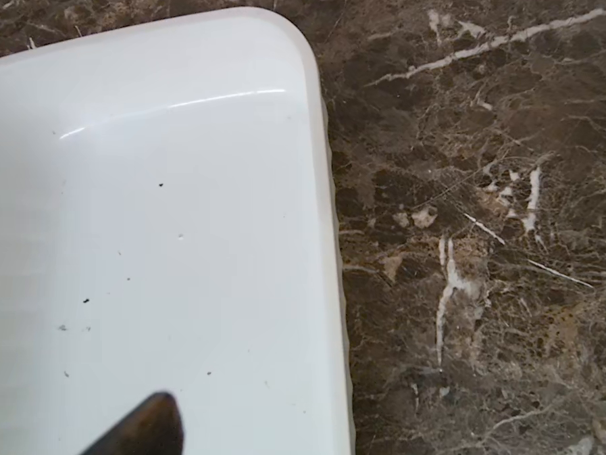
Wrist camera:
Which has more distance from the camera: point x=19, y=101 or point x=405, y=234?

I'd go with point x=19, y=101.

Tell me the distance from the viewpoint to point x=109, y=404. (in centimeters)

Somewhere near 34.1 centimetres.

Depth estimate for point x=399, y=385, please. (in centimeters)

28.2 centimetres.

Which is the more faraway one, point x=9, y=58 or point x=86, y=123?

My answer is point x=86, y=123.

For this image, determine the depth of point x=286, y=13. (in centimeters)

Estimated at 34.3 centimetres.

